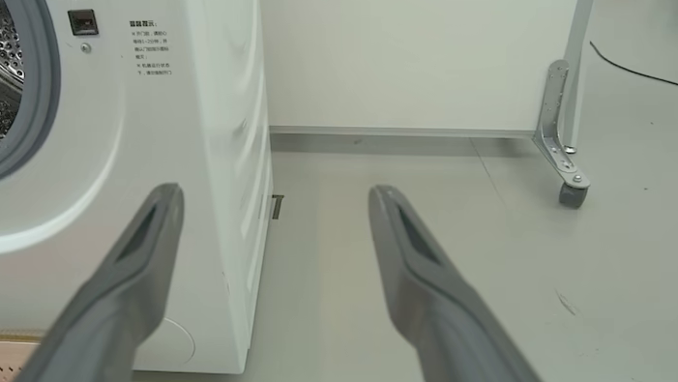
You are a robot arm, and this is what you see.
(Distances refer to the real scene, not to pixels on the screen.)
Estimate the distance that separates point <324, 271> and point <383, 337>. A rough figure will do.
About 6 inches
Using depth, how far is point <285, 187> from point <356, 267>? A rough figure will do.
About 10 inches
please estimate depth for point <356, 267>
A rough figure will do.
About 31 inches
